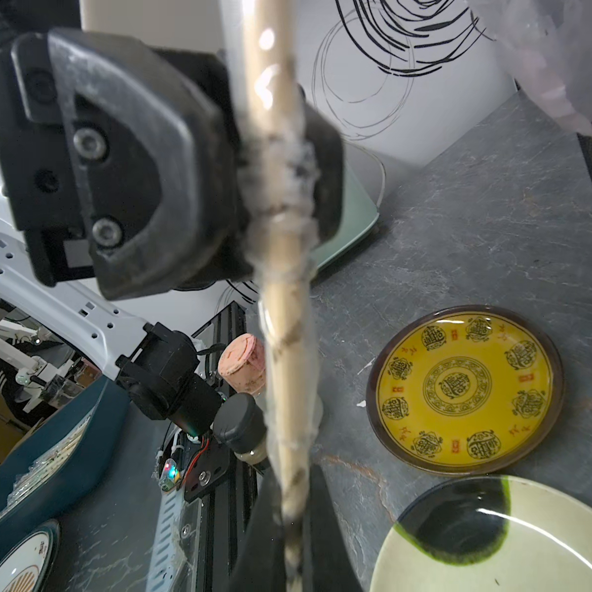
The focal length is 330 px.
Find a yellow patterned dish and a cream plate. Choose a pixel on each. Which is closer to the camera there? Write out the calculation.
Yellow patterned dish: pixel (466, 379), depth ≈ 27.5 cm
Cream plate: pixel (490, 533), depth ≈ 19.9 cm
Compare the depths: 19.9 < 27.5
Closer: cream plate
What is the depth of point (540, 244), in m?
0.329
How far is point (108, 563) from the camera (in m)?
0.394
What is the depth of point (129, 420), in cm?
63.5
